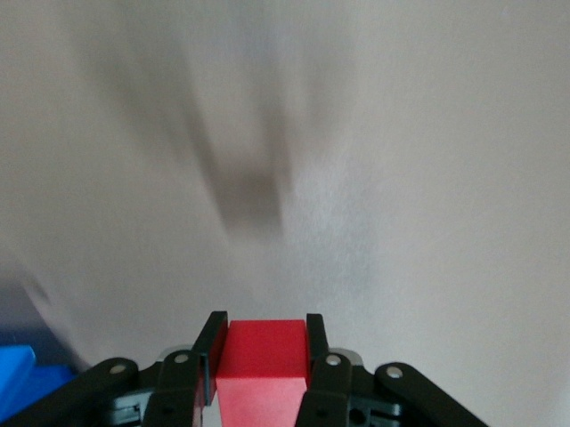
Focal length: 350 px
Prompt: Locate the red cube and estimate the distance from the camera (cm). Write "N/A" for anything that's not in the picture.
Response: (264, 368), 12.6cm

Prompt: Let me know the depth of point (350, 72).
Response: ~17.3cm

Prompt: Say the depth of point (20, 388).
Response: ~22.3cm

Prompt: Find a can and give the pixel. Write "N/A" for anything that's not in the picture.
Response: N/A

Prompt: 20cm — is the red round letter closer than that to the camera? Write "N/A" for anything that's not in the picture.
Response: N/A

